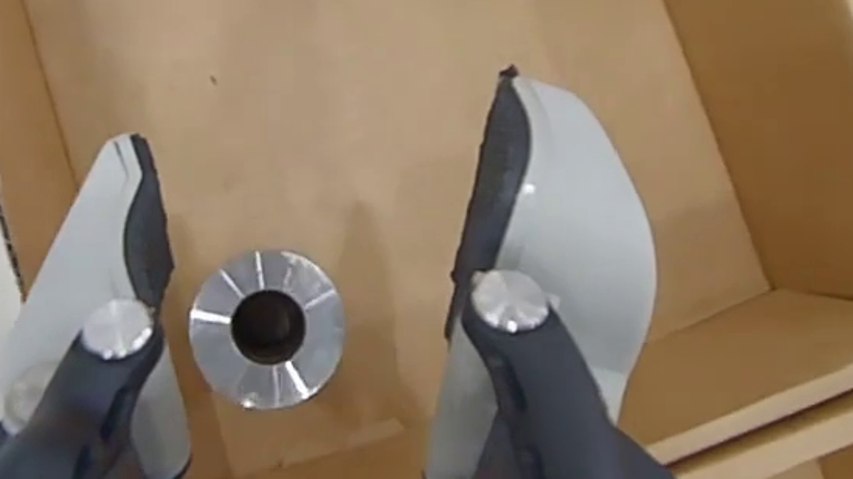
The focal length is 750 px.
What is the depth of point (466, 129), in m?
0.237
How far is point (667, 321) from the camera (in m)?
0.232
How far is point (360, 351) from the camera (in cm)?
22.7
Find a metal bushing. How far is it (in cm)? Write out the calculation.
Pixel: (267, 324)
Edge pixels: (266, 250), (266, 408)
Span in pixels = 408 - 250 = 158 px
Physical span: about 3.7 cm
Distance = focal length * physical span / span in pixels = 750 * 3.7 / 158 = 17.6 cm
